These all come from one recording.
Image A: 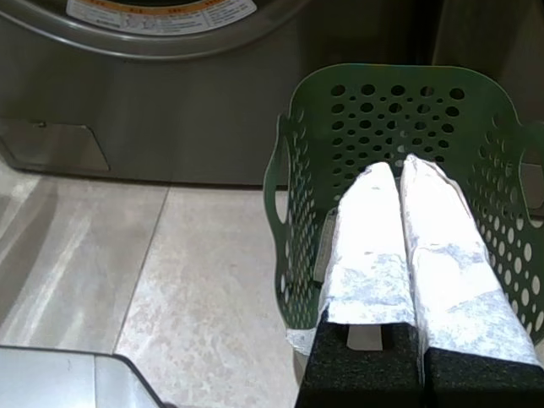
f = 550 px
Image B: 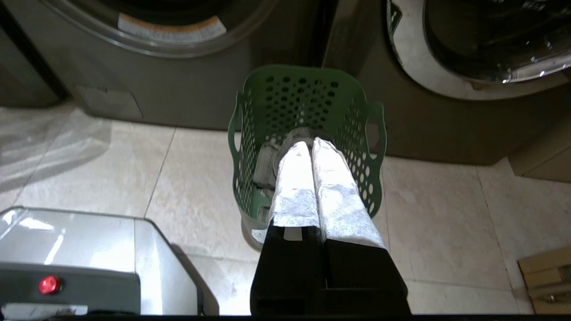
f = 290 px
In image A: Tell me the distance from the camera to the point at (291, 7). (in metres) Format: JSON {"estimate_m": 0.690}
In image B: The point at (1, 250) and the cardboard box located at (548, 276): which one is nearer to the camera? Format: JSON {"estimate": "point at (1, 250)"}
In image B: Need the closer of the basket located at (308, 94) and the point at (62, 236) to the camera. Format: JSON {"estimate": "point at (62, 236)"}
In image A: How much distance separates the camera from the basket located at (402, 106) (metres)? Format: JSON {"estimate_m": 0.742}
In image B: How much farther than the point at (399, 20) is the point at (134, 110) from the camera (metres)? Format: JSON {"estimate_m": 0.312}
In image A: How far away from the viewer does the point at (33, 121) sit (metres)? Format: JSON {"estimate_m": 0.913}
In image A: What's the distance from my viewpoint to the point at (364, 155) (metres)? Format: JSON {"estimate_m": 0.819}
